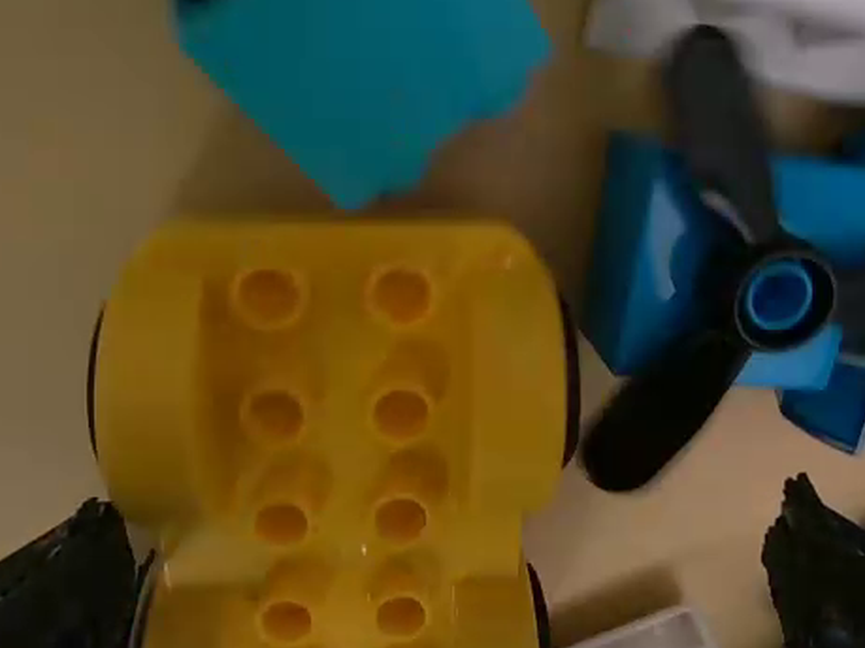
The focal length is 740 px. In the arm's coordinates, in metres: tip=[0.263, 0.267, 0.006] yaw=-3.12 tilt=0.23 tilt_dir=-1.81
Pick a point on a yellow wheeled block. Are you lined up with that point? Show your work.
Yellow wheeled block: at (385, 460)
Spot straight below the gripper: (440, 543)
Gap right in the picture ≈ -0.007 m
Gap up in the picture ≈ 0.013 m
Picture right, in the arm's axes = (cos(yaw), sin(yaw)) = (cos(-3.12), sin(-3.12)) = (-1.000, -0.022)
Picture up, in the arm's axes = (-sin(yaw), cos(yaw)) = (0.022, -1.000)
Move = gap right · picture right + gap up · picture up = -0.007 · (-1.000, -0.022) + 0.013 · (0.022, -1.000) = (0.007, -0.013) m
Target = tip + move = (0.263, 0.267) + (0.007, -0.013) = (0.270, 0.254) m
Length of the move = √(0.007² + (-0.013)²) = 0.015 m
Lined up (within 0.02 m)? 0.015 < 0.02, so yes
